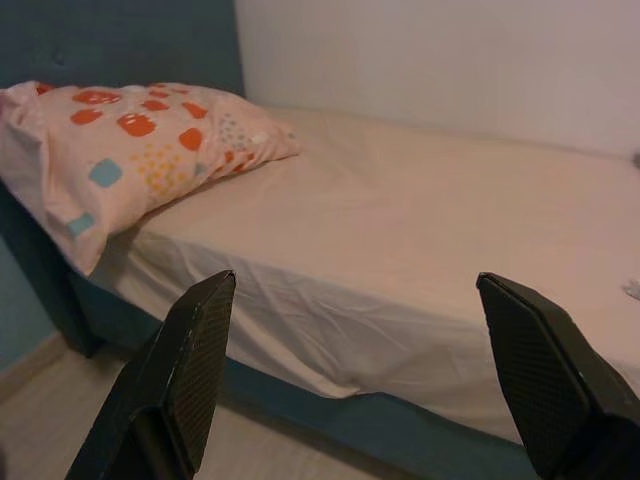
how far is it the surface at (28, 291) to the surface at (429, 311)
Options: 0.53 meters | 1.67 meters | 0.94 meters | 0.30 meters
0.94 meters
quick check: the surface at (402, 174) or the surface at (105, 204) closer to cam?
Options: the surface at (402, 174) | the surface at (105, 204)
the surface at (105, 204)
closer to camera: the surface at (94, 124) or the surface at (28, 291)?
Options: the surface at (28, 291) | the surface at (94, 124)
the surface at (94, 124)
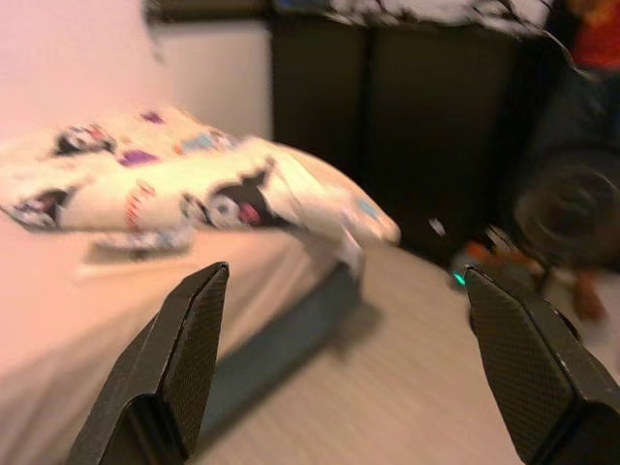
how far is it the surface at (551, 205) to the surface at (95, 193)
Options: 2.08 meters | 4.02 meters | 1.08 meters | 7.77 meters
1.08 meters
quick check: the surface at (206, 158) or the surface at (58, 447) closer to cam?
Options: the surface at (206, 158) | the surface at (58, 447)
the surface at (58, 447)
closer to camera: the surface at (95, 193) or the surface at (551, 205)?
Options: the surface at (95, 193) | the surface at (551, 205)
the surface at (95, 193)
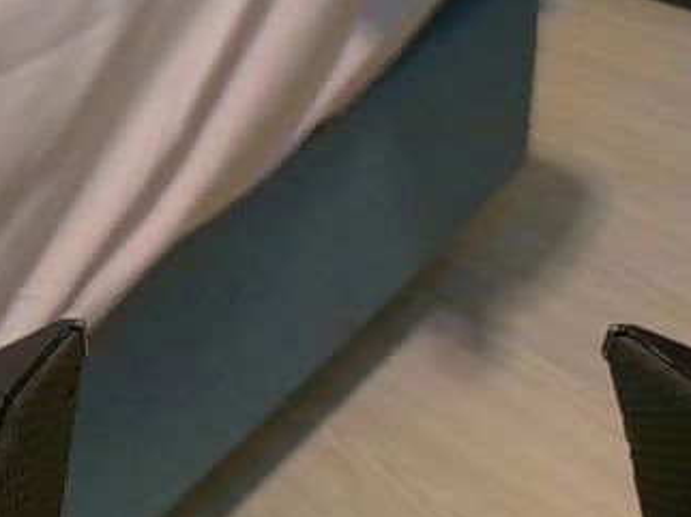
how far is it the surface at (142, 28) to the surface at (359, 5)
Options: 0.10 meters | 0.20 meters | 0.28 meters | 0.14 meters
0.14 meters
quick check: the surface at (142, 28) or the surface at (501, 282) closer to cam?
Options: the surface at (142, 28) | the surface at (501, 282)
the surface at (142, 28)
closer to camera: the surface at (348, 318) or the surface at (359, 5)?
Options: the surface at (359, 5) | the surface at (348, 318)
the surface at (359, 5)
